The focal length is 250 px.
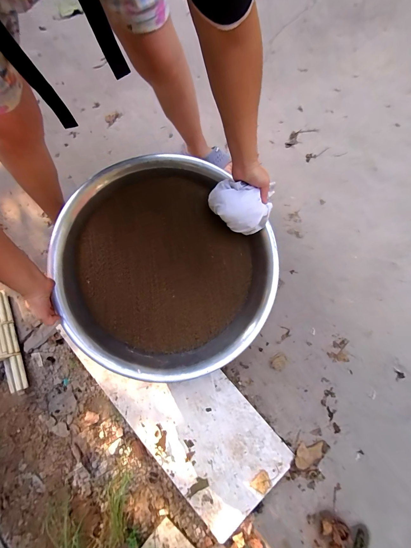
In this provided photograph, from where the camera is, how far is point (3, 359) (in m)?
0.815

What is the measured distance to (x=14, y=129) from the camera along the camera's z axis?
0.516 meters

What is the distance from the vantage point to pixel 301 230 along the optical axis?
0.964 metres

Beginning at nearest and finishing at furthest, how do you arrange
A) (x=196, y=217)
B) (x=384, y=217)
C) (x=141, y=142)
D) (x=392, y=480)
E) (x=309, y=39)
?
(x=196, y=217)
(x=392, y=480)
(x=384, y=217)
(x=141, y=142)
(x=309, y=39)

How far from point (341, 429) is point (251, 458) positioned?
0.301 meters

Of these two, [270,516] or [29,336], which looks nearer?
[270,516]

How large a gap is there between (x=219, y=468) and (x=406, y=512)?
1.867 feet

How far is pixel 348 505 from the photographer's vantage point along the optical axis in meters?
0.736

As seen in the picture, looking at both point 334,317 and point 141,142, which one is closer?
point 334,317

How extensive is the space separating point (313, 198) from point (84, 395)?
111.7 cm

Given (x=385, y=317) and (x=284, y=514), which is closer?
(x=284, y=514)

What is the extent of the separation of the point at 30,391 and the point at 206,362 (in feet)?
2.214

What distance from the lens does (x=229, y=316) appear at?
730 mm

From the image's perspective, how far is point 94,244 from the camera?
0.662 m

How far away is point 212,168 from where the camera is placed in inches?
26.53

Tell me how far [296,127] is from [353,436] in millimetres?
1200

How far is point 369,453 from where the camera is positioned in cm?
76.9

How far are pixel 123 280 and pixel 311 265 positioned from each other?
67.2 cm

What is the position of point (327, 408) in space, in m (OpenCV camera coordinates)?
(0.393, 0.433, 0.800)

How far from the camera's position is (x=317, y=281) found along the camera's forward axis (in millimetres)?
908

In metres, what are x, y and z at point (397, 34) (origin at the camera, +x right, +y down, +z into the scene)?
(0.915, -1.143, 1.185)

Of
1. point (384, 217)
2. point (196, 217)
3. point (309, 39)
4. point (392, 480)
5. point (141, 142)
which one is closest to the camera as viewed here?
point (196, 217)

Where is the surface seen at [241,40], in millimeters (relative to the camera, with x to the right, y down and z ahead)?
(51, -330, 351)
